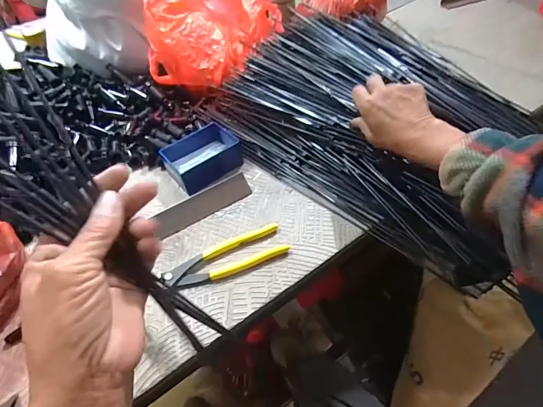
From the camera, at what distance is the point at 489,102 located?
0.53 meters

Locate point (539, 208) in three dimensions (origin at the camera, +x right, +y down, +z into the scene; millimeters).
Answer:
(216, 4, 273)

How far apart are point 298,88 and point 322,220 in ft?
0.74

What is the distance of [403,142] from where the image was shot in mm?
392

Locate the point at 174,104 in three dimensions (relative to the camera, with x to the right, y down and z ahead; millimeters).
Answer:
(-194, -198, 681)

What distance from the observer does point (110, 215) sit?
206 millimetres

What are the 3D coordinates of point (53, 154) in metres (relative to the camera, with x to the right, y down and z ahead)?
(-0.359, -0.080, 0.558)

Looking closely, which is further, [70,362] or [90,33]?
[90,33]

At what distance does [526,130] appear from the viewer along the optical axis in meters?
0.50

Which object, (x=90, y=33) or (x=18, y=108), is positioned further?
(x=90, y=33)

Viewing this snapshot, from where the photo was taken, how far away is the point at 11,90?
611 mm

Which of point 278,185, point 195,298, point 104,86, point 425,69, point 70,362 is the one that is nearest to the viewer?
point 70,362

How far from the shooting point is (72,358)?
0.539 feet

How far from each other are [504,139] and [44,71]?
2.613ft

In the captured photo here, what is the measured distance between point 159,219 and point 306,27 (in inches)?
16.66

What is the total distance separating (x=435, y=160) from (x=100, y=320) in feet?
1.13

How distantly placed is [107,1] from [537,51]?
2.998 feet

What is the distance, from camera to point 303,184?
0.52 meters

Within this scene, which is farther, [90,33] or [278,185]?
[90,33]

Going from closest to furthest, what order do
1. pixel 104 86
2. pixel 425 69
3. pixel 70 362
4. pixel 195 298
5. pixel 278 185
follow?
pixel 70 362 < pixel 195 298 < pixel 278 185 < pixel 425 69 < pixel 104 86

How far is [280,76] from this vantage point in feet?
1.87

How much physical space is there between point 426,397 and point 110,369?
0.86 meters

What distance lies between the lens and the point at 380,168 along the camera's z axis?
1.557 feet
